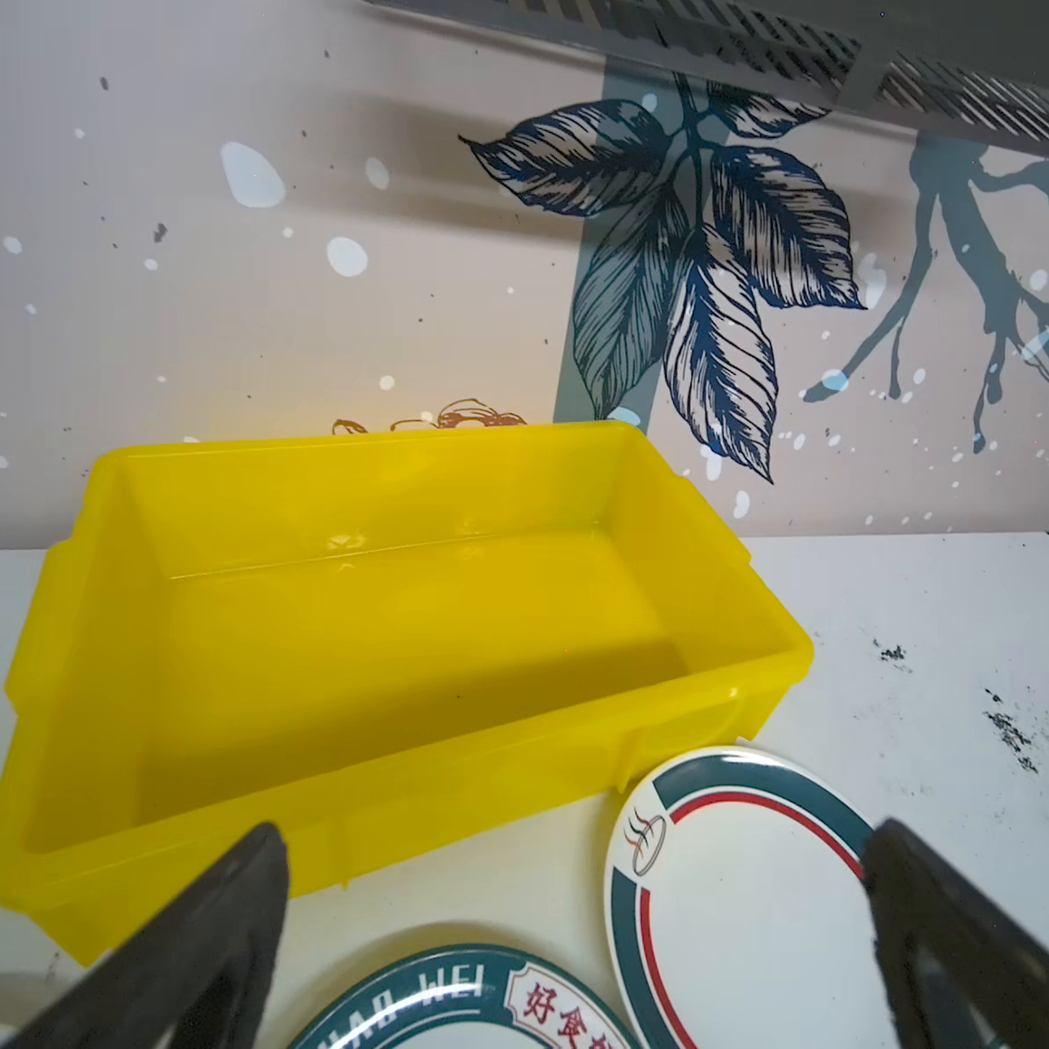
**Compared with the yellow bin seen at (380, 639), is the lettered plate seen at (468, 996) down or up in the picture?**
Down.

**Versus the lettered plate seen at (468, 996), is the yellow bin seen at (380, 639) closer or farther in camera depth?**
Farther.

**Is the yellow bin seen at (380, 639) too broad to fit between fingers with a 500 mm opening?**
No.

